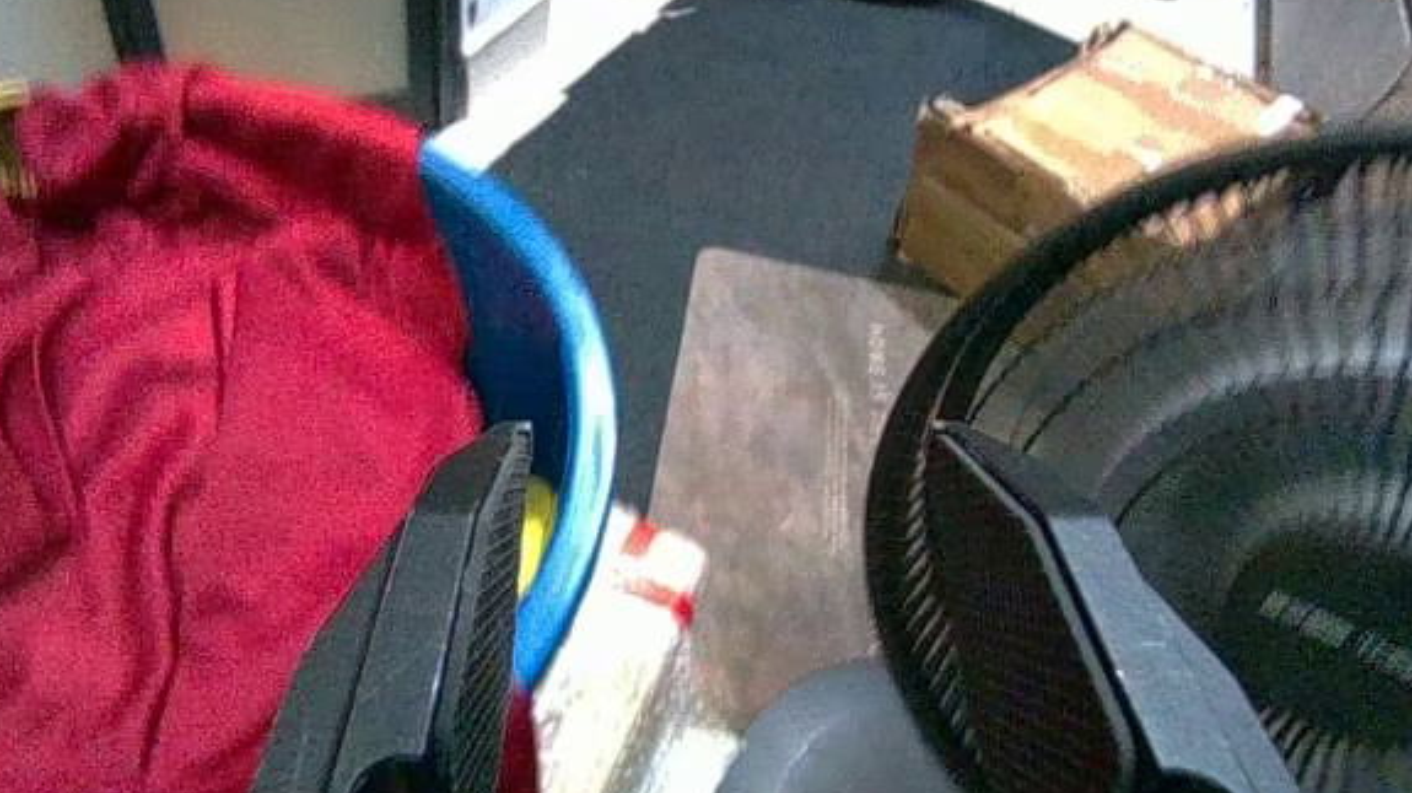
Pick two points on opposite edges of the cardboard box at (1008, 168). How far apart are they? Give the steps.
Actual span ≈ 40.2 cm
Edges: (896, 222), (1216, 71)
Span in the image = √((1216 − 896)² + (222 − 71)²) = 354 px
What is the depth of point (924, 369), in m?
0.386
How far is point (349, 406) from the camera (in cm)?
32.3
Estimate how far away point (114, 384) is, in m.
0.300
